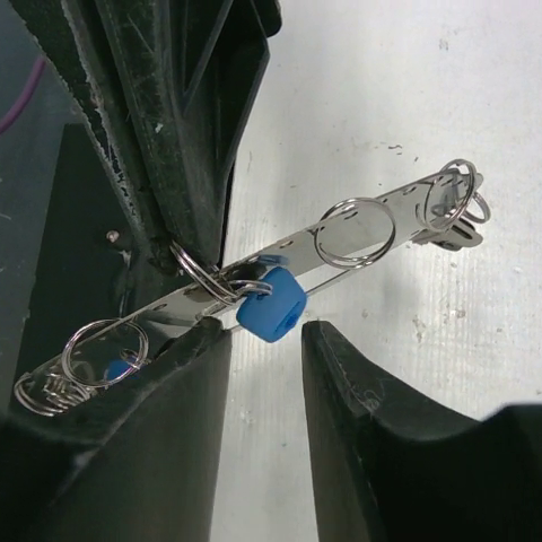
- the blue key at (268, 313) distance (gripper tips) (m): 0.014
